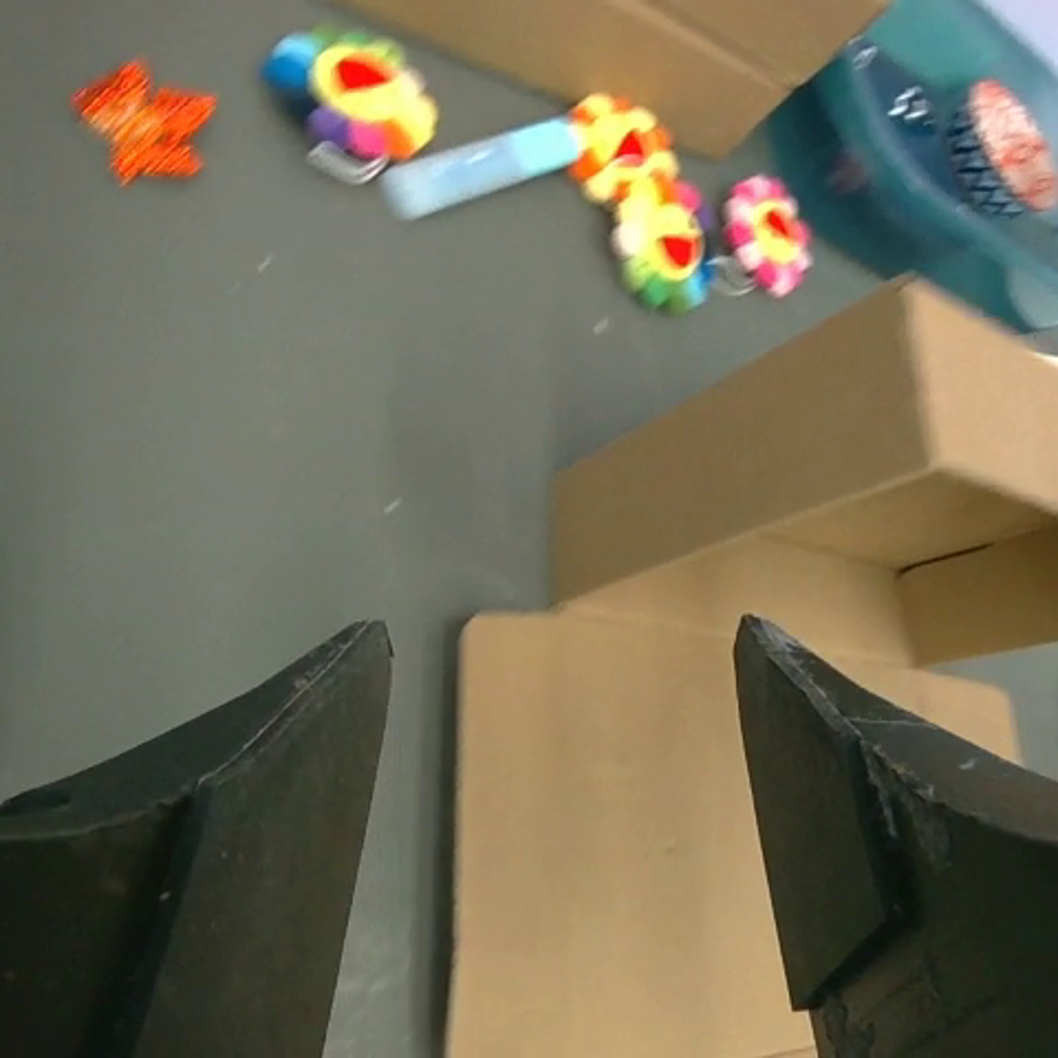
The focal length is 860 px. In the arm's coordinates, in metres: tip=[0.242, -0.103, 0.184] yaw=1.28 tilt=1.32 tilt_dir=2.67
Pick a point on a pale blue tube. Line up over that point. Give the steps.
Pale blue tube: pixel (426, 186)
Going straight down, the gripper lands at: (260, 754)
Offset right in the picture ≈ 0.033 m
Offset up in the picture ≈ 0.243 m
Picture right, in the arm's axes = (cos(yaw), sin(yaw)) = (cos(1.28), sin(1.28)) = (0.287, 0.958)
Picture up, in the arm's axes = (-sin(yaw), cos(yaw)) = (-0.958, 0.287)
Move = offset right · picture right + offset up · picture up = 0.033 · (0.287, 0.958) + 0.243 · (-0.958, 0.287) = (-0.223, 0.101) m
Goal = tip + move = (0.242, -0.103) + (-0.223, 0.101) = (0.019, -0.002) m
Distance to move = √((-0.223)² + 0.101²) = 0.245 m
Lined up to begin with (within 0.02 m)? 0.245 ≥ 0.02, so no
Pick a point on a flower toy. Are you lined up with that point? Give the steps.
Flower toy: pixel (770, 241)
Going straight down, the gripper lands at: (260, 754)
Offset right in the picture ≈ 0.255 m
Offset up in the picture ≈ 0.317 m
Picture right, in the arm's axes = (cos(yaw), sin(yaw)) = (cos(1.28), sin(1.28)) = (0.287, 0.958)
Picture up, in the arm's axes = (-sin(yaw), cos(yaw)) = (-0.958, 0.287)
Move = offset right · picture right + offset up · picture up = 0.255 · (0.287, 0.958) + 0.317 · (-0.958, 0.287) = (-0.231, 0.335) m
Goal = tip + move = (0.242, -0.103) + (-0.231, 0.335) = (0.011, 0.232) m
Distance to move = √((-0.231)² + 0.335²) = 0.407 m
Lined up (within 0.02 m)? 0.407 ≥ 0.02, so no
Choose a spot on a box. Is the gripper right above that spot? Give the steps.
Box: pixel (935, 501)
Going straight down, the gripper lands at: (260, 754)
Offset right in the picture ≈ 0.286 m
Offset up in the picture ≈ 0.134 m
Picture right, in the arm's axes = (cos(yaw), sin(yaw)) = (cos(1.28), sin(1.28)) = (0.287, 0.958)
Picture up, in the arm's axes = (-sin(yaw), cos(yaw)) = (-0.958, 0.287)
Move = offset right · picture right + offset up · picture up = 0.286 · (0.287, 0.958) + 0.134 · (-0.958, 0.287) = (-0.046, 0.312) m
Goal = tip + move = (0.242, -0.103) + (-0.046, 0.312) = (0.196, 0.209) m
Distance to move = √((-0.046)² + 0.312²) = 0.315 m
Lined up (within 0.02 m)? 0.315 ≥ 0.02, so no
